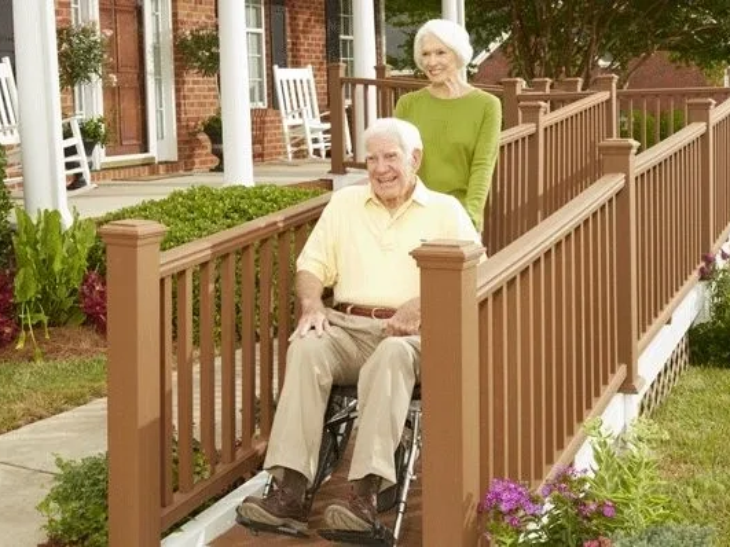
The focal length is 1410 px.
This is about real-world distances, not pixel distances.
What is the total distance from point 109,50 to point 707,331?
782cm

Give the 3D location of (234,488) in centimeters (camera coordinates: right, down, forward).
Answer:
(-46, 76, 495)

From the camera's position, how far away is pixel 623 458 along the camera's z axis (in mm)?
4433

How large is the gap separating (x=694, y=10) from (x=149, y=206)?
40.0 ft

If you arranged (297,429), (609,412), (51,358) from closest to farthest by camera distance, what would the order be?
(297,429) → (609,412) → (51,358)

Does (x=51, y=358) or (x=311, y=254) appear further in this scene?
(x=51, y=358)

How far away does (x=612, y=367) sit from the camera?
5581 mm

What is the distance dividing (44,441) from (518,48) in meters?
14.5

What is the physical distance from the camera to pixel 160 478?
13.6 ft

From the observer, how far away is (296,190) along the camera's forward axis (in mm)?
9174

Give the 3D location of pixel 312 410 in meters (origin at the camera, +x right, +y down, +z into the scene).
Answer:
(-0.16, 0.42, 4.34)

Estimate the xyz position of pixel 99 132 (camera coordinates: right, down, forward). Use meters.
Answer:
(-2.40, -1.27, 12.72)

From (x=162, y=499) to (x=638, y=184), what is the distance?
8.97 feet

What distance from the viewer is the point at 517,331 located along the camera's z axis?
3904 millimetres

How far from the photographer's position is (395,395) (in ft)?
13.7

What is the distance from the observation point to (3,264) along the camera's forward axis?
26.5 ft

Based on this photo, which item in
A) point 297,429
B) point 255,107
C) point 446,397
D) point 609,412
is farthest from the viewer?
point 255,107

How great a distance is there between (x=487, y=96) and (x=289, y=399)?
195 cm

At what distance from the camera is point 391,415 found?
4.15 meters

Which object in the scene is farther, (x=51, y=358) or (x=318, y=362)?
(x=51, y=358)

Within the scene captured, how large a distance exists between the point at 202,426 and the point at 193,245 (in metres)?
0.62

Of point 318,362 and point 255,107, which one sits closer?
point 318,362

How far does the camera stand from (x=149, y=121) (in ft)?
47.5
